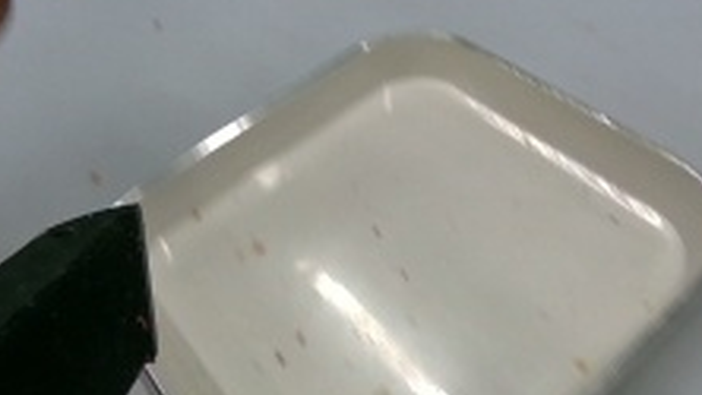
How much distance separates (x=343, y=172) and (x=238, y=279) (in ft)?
0.170

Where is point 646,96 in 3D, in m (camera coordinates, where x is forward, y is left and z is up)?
(0.235, -0.105, 0.036)

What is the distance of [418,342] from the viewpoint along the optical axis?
191mm

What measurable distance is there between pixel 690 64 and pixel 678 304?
0.369 ft

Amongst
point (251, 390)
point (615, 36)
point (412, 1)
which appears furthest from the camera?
point (412, 1)

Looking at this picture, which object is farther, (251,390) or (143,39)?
(143,39)

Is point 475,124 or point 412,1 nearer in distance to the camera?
point 475,124

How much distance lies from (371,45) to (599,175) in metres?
0.099

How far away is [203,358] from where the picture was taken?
0.676ft

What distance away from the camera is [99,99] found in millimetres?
311

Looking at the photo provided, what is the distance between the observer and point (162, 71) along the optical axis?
0.315 metres

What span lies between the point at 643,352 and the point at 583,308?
0.019 metres

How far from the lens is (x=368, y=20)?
0.304 m

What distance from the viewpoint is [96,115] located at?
0.303 metres

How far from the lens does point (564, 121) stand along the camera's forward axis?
21.9 centimetres

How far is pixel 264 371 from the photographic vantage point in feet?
0.650

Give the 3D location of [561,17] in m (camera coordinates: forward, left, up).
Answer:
(0.275, -0.087, 0.074)

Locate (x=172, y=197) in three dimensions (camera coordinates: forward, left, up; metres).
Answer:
(0.241, 0.060, 0.000)

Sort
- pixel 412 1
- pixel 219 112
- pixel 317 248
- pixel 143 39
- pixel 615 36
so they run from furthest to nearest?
pixel 143 39, pixel 412 1, pixel 219 112, pixel 615 36, pixel 317 248

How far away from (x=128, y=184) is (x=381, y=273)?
0.373ft

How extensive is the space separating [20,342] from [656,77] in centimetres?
23.1

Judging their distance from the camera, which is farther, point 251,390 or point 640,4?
point 640,4

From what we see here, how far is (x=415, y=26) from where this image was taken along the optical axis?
0.963 feet
